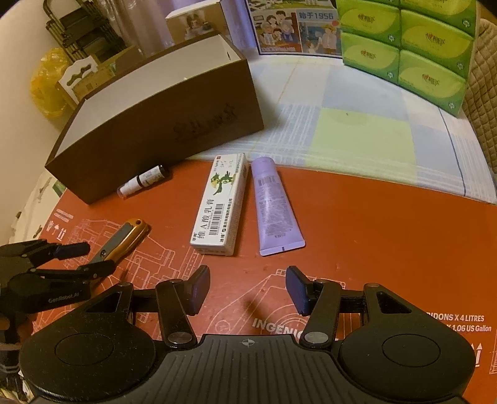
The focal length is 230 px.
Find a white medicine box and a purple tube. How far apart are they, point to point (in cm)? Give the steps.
White medicine box: at (220, 204), depth ≈ 24.7 cm
Purple tube: at (273, 204), depth ≈ 24.2 cm
Difference across the image ≈ 5.6 cm
Depth difference = 24.7 − 24.2 = 0.5 cm
Distance = √(difference across the image² + depth difference²) = √(5.6² + 0.5²) = 5.6 cm
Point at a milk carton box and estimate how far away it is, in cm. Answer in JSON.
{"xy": [288, 28], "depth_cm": 39.7}
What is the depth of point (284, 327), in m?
0.190
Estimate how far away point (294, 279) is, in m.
0.113
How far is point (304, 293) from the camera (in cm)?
9.7
